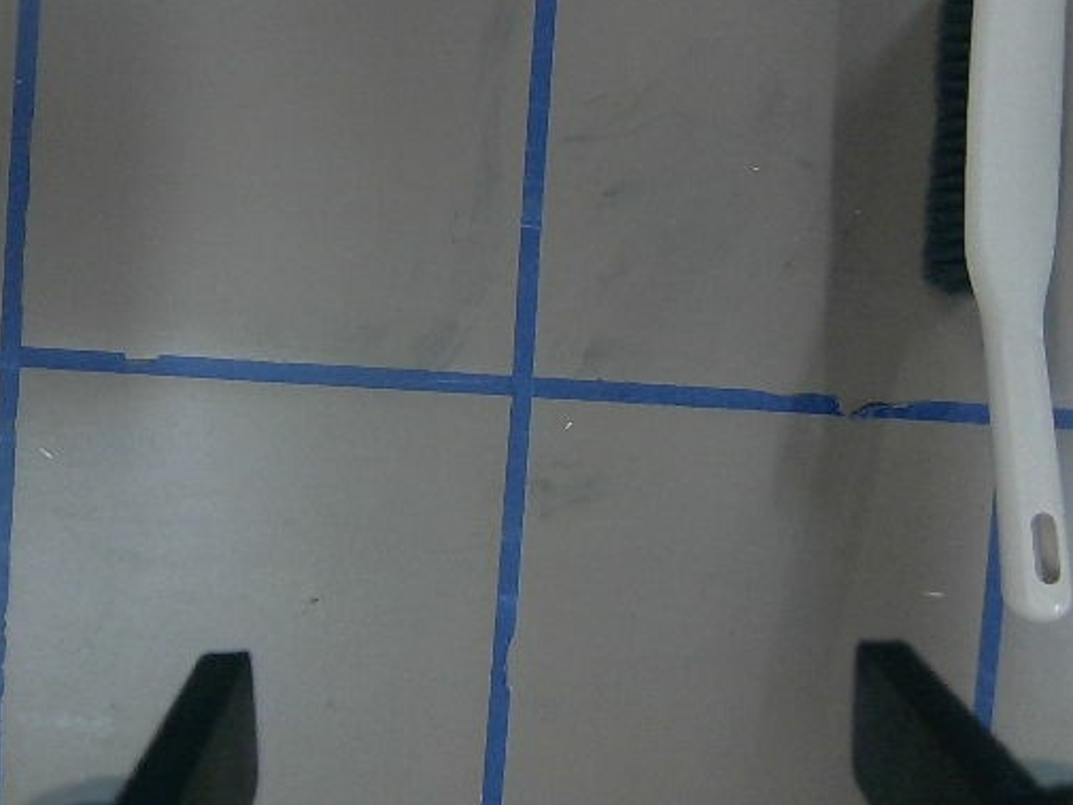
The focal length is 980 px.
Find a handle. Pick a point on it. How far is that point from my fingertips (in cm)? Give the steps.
Where the fingertips would meet: at (551, 674), depth: about 16.0 cm
Handle: at (1031, 515), depth: about 39.7 cm
Ahead = object depth - fingertip depth = 39.7 - 16.0 = 23.7 cm
Right of the fingertips: about 21.1 cm
Down from the fingertips: about 2.5 cm
Straight-line distance = sqrt(ahead^2 + right^2 + down^2) = sqrt(23.7^2 + 21.1^2 + 2.5^2) = 31.8 cm
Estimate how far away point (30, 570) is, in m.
0.47
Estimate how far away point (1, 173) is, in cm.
46.5
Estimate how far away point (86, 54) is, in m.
0.46
